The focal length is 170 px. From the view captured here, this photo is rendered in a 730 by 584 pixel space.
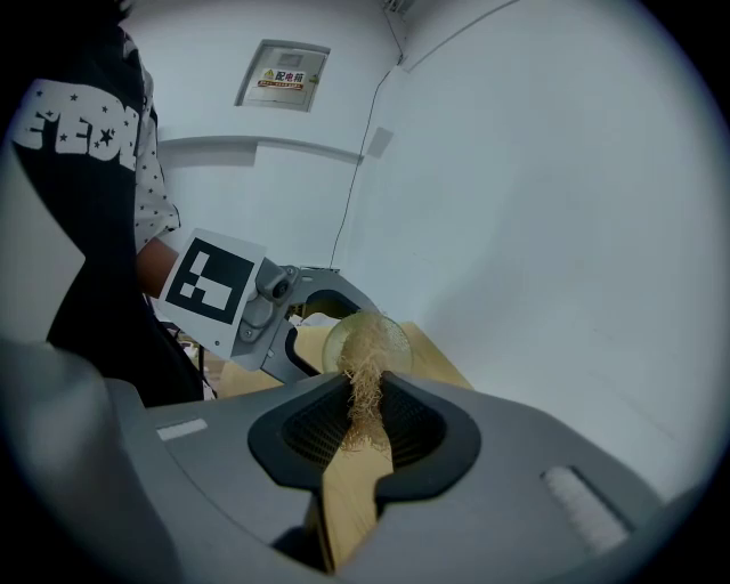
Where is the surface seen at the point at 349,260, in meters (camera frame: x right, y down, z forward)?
(-0.124, -0.197, 1.268)

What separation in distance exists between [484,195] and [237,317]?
0.558m

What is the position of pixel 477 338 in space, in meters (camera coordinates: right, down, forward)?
(0.295, 0.136, 0.403)

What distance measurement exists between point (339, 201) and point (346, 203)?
0.048m

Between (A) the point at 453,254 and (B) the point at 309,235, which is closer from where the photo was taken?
(A) the point at 453,254

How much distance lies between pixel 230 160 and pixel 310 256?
84.1 centimetres

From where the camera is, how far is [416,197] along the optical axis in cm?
63.4

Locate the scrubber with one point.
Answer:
[366, 394]

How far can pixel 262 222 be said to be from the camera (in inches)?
39.04

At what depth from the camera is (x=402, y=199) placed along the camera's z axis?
72.2 cm

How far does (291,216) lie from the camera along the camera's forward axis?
1025 millimetres

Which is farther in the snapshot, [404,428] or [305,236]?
[305,236]

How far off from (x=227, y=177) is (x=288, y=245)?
61.6 centimetres

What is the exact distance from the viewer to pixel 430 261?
0.572m

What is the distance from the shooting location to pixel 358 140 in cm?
89.9

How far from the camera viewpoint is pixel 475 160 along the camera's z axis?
0.386 m

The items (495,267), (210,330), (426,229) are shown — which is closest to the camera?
(210,330)

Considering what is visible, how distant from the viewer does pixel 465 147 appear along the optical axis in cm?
40.5
